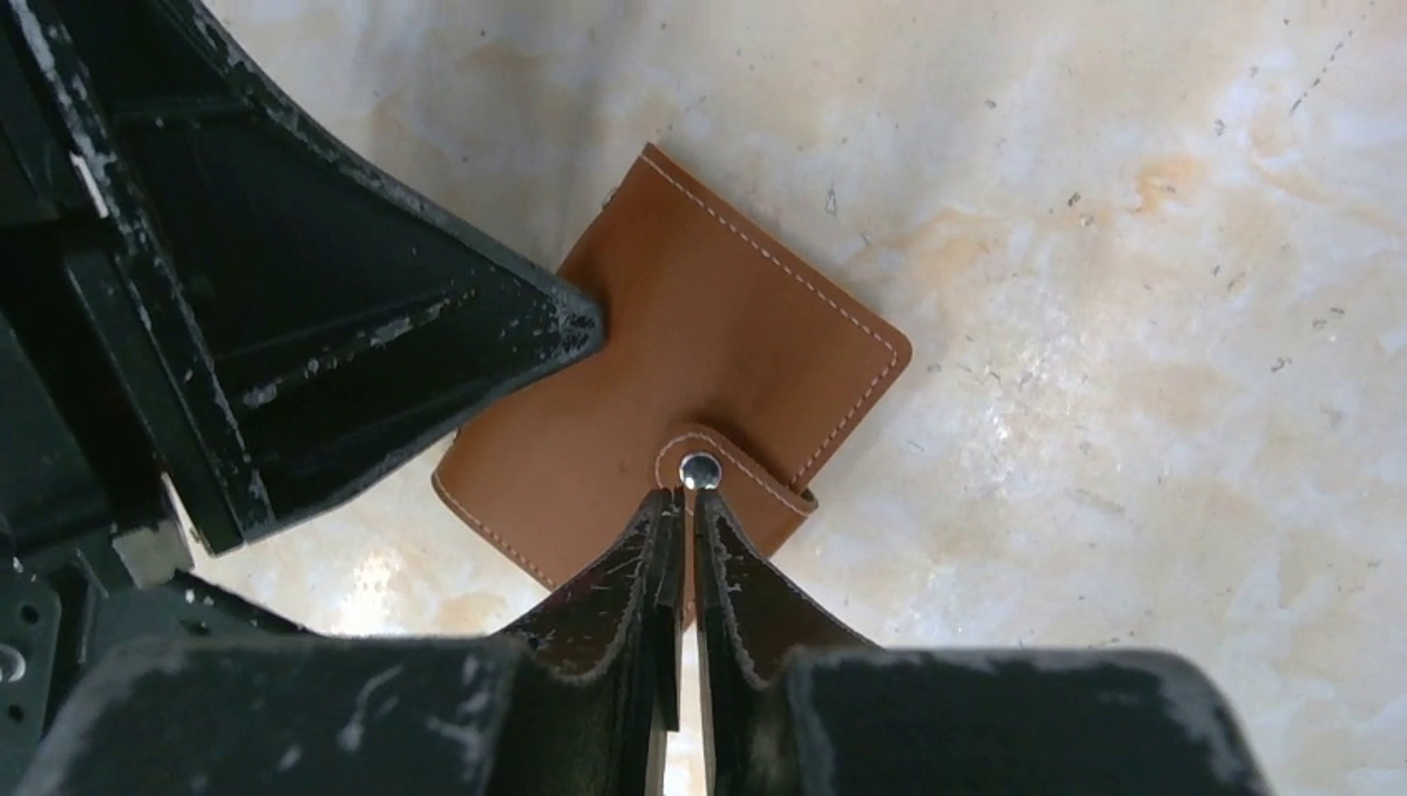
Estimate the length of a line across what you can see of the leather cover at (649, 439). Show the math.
True size ≈ 11.1 cm
Edge pixels: (545, 584), (785, 251)
Size in the image = √((785 - 545)² + (584 - 251)²) = 410 px
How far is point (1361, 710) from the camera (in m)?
0.18
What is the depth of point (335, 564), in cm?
21.8
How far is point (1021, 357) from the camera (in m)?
0.17
